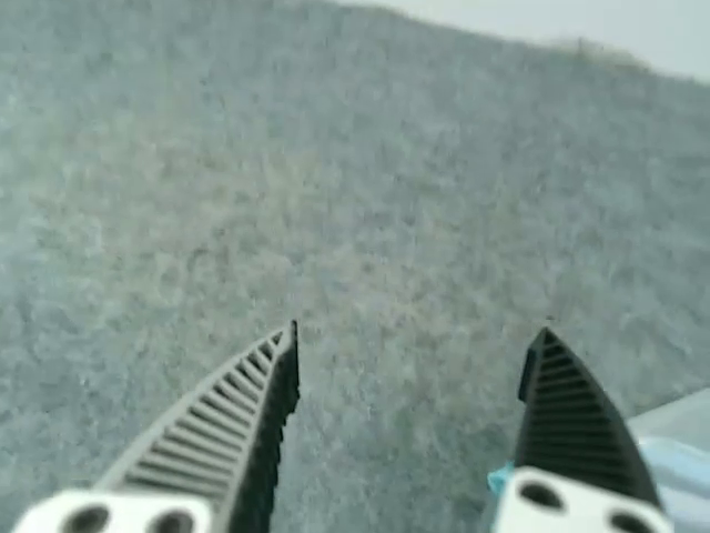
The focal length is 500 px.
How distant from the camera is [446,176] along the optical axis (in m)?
0.28

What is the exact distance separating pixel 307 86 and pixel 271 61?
1.26 inches

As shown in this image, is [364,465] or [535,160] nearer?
[364,465]

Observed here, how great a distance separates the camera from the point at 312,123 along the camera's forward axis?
0.29 m

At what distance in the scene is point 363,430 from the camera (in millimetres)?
205

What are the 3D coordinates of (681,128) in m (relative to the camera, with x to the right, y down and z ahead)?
(0.203, -0.088, 0.311)

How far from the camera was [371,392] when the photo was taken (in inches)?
8.39

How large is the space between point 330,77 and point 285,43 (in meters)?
0.04

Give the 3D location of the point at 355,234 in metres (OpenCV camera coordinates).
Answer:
(0.001, -0.018, 0.253)

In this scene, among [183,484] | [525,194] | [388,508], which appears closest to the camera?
[183,484]

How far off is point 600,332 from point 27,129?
316 millimetres

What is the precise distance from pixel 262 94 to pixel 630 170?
219 mm

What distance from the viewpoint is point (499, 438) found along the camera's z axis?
8.10 inches

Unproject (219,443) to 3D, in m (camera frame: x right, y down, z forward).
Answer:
(-0.024, 0.031, 0.090)

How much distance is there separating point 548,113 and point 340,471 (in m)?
0.24

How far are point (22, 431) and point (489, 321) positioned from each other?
202 mm

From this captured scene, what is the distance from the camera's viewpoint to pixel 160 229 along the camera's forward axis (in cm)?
24.8

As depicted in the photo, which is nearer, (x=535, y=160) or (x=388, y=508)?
(x=388, y=508)

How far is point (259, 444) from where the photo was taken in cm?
9.2

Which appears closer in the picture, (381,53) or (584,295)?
(584,295)

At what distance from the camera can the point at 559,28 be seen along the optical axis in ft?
1.07

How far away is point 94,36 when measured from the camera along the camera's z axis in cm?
32.0

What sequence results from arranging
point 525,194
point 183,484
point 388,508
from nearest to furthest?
point 183,484
point 388,508
point 525,194
